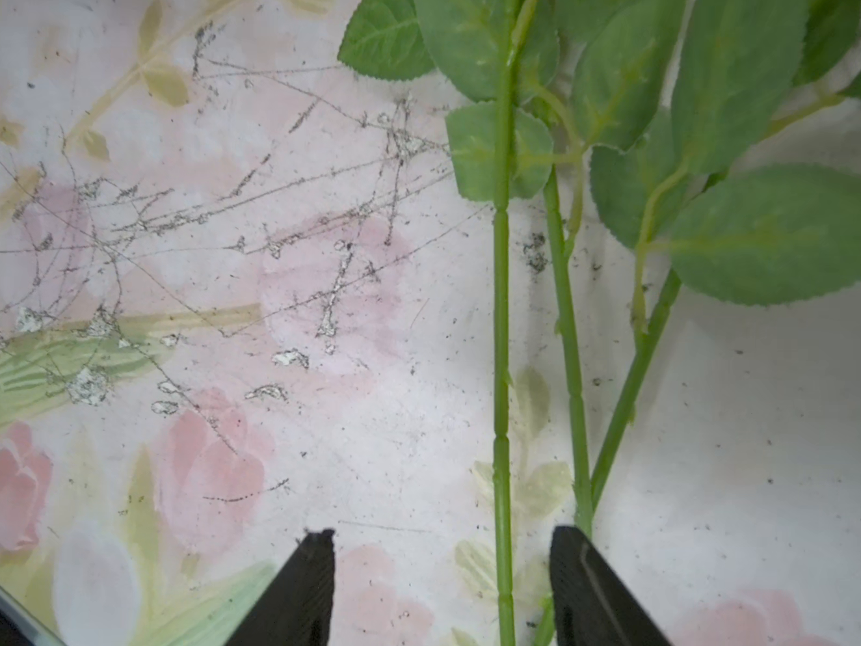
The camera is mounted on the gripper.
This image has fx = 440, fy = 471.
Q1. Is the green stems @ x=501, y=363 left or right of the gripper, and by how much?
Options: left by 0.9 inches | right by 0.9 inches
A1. right by 0.9 inches

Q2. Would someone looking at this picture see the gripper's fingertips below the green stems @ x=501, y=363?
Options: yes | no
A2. yes

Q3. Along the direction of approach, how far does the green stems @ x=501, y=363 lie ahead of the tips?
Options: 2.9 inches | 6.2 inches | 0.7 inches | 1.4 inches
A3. 2.9 inches

